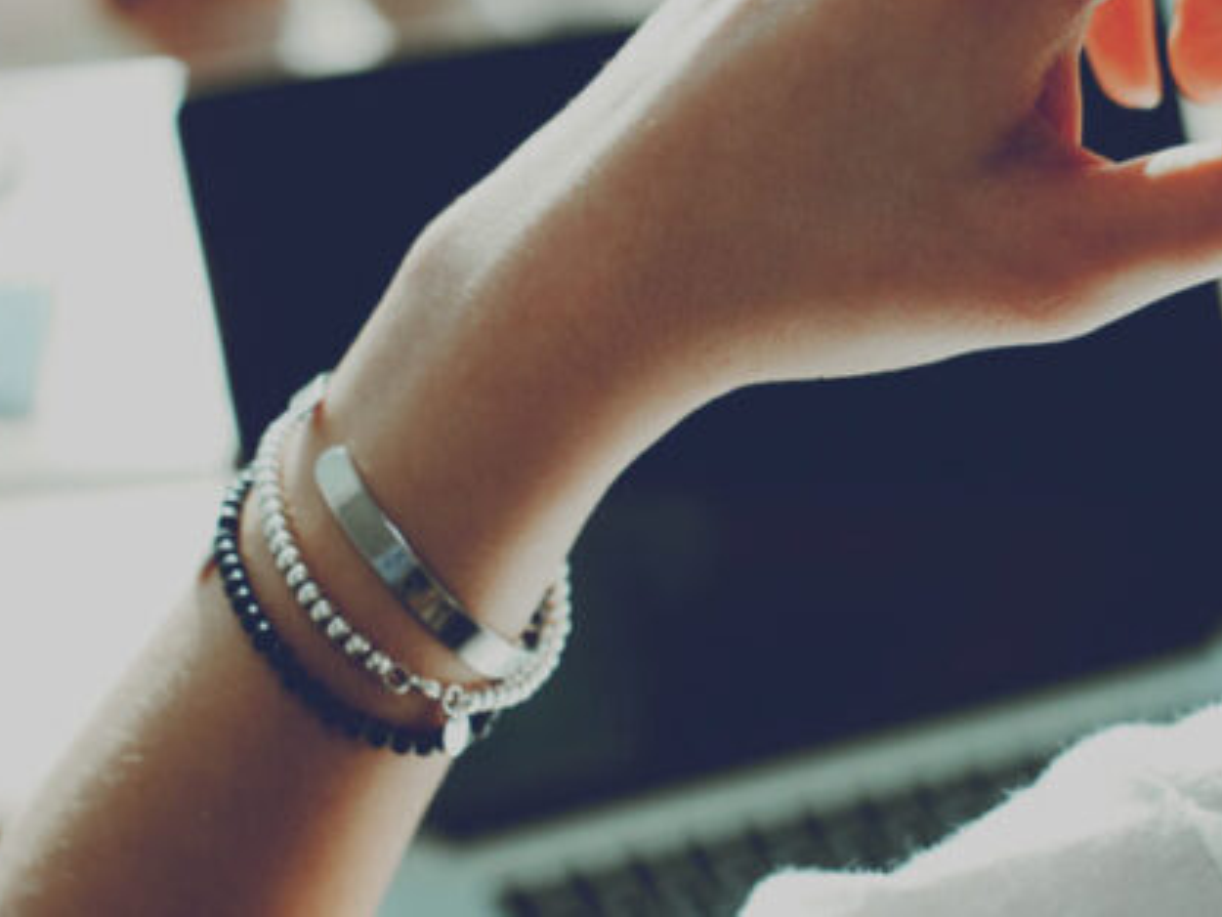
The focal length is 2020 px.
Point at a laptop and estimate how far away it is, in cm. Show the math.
Position in the image: (778, 531)
Edge pixels: (215, 285), (1217, 698)
Size in pixels = sqrt((1217 - 215)**2 + (698 - 285)**2) = 1084 px
Physical size ~ 26.4 cm
Depth = focal length * physical size / size in pixels = 2020 * 26.4 / 1084 = 49.2 cm
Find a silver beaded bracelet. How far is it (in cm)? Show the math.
Position in the image: (353, 640)
Edge pixels: (253, 470), (526, 698)
Size in pixels = sqrt((526 - 253)**2 + (698 - 470)**2) = 356 px
Physical size ~ 6.5 cm
Depth = focal length * physical size / size in pixels = 2020 * 6.5 / 356 = 36.9 cm
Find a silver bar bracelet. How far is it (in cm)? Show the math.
Position in the image: (408, 569)
Edge pixels: (315, 464), (502, 678)
Size in pixels = sqrt((502 - 315)**2 + (678 - 464)**2) = 284 px
Physical size ~ 5.0 cm
Depth = focal length * physical size / size in pixels = 2020 * 5.0 / 284 = 35.6 cm
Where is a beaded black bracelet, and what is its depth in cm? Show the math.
Position in the image: (309, 681)
Edge pixels: (212, 549), (452, 757)
Size in pixels = sqrt((452 - 212)**2 + (757 - 549)**2) = 318 px
Physical size ~ 5.6 cm
Depth = focal length * physical size / size in pixels = 2020 * 5.6 / 318 = 35.6 cm
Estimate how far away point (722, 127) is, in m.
0.346
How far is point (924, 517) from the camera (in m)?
0.500
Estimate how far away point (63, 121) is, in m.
0.669
